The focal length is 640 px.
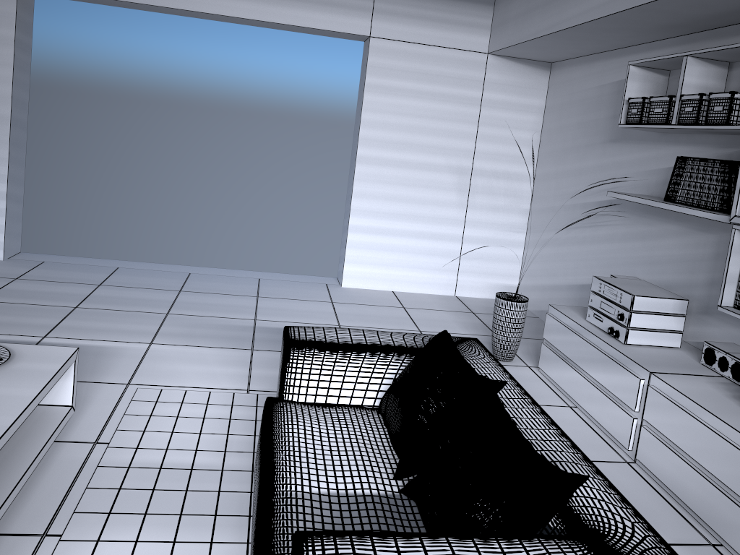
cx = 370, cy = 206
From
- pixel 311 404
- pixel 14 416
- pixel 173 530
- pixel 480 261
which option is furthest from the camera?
pixel 480 261

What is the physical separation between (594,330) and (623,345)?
0.80 feet

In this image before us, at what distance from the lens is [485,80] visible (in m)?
5.69

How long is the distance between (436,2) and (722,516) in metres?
4.35

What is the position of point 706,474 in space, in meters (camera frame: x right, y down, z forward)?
(1.36, 1.08, 2.57)

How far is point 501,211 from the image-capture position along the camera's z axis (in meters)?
5.87

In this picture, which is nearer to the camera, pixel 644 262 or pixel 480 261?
pixel 644 262

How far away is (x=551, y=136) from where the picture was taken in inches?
221

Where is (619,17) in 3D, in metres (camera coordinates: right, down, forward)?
(1.42, -1.08, 3.63)

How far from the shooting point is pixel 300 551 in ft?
4.28

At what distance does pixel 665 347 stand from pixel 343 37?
146 inches

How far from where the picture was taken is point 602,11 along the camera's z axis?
12.1 feet

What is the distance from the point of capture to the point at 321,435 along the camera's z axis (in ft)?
7.60

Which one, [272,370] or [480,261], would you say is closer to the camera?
[272,370]

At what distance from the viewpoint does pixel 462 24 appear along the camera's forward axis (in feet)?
18.3

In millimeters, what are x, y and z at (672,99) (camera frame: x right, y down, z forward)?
(1655, -587, 3486)

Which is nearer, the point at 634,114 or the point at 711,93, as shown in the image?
the point at 711,93

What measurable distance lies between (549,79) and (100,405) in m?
4.52

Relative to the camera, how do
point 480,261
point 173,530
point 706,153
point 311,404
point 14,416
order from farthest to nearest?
1. point 480,261
2. point 706,153
3. point 311,404
4. point 173,530
5. point 14,416

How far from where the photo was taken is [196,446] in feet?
8.91

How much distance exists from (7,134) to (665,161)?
194 inches

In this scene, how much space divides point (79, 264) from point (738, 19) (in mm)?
5107

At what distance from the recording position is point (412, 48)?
5.55m
